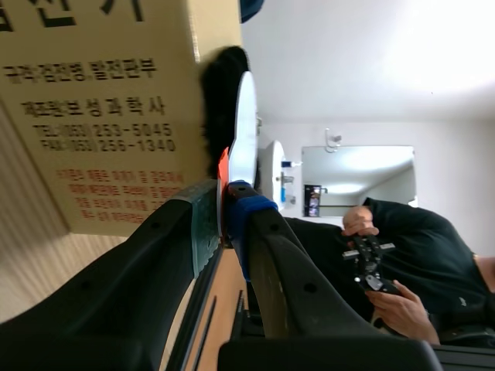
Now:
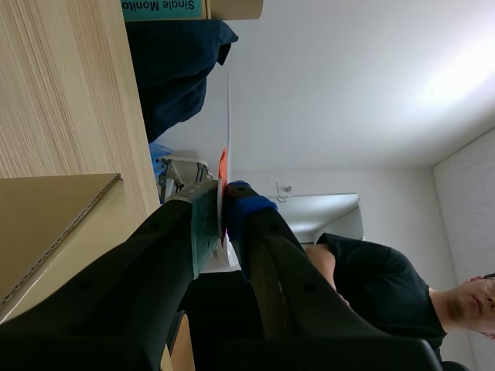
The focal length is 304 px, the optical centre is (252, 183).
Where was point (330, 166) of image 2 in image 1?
[385, 116]
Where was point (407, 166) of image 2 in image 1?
[473, 120]
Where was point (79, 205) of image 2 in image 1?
out of view
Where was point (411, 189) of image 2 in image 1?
[475, 146]
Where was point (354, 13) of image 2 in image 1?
out of view
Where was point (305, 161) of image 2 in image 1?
[359, 109]
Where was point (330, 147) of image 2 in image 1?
[388, 92]
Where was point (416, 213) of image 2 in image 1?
[477, 172]
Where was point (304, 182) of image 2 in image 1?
[355, 132]
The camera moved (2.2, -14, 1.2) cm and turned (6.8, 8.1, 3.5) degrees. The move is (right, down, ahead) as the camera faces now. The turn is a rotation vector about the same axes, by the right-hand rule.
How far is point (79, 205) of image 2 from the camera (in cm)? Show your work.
Same point in image 1: out of view, so can't triangulate
Depth by eye ~ 13.0 cm
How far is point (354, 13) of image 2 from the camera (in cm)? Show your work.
Same point in image 1: out of view, so can't triangulate
Depth by eye ~ 105.7 cm
